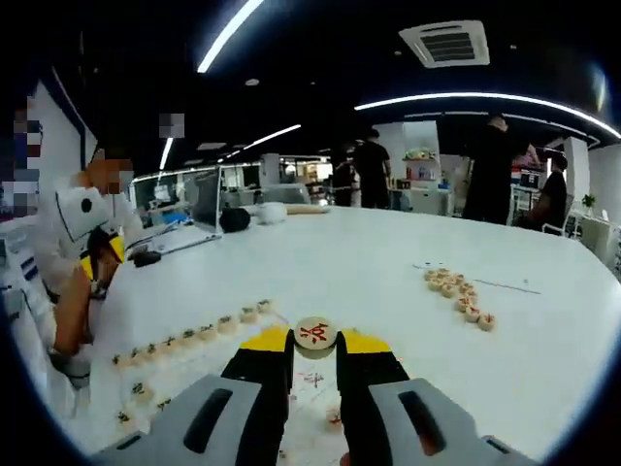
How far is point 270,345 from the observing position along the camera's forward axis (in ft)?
0.27

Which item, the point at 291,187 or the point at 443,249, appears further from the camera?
the point at 291,187

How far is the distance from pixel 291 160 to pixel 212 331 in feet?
18.03

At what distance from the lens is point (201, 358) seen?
7.06 inches

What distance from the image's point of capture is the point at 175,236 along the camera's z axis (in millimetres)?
733

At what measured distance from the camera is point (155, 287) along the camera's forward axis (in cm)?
33.7

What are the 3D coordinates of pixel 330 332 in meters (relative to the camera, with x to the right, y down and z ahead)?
(0.010, 0.058, 0.113)

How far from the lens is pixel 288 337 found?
9.6 centimetres

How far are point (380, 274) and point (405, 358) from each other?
0.666 ft

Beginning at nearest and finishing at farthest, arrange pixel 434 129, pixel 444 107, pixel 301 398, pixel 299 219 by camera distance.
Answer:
pixel 301 398
pixel 299 219
pixel 434 129
pixel 444 107

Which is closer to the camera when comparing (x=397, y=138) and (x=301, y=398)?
(x=301, y=398)

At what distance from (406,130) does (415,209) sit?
188.5 centimetres

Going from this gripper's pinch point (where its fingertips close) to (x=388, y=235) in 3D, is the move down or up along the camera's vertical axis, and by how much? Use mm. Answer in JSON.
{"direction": "up", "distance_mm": 56}

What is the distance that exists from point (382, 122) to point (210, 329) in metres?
5.36

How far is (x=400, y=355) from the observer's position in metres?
0.18

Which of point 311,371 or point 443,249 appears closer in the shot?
point 311,371

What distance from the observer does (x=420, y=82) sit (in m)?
2.44

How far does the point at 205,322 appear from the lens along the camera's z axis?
0.809 feet

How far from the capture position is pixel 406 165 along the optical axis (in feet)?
11.68

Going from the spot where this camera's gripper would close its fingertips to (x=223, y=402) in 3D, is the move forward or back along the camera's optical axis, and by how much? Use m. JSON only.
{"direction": "back", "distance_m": 0.084}

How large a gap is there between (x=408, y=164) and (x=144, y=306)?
4.16 metres

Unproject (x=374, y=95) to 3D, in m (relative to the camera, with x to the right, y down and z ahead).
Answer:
(1.182, -2.737, 3.227)

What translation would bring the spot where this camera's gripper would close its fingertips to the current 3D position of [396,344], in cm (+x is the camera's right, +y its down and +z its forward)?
(8.1, 6.6, 6.7)

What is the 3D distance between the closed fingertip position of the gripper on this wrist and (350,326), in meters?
0.13

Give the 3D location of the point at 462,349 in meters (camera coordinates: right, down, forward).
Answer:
(0.165, 0.127, 0.157)

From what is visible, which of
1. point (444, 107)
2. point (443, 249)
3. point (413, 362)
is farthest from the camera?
point (444, 107)

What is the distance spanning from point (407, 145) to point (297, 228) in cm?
380.6
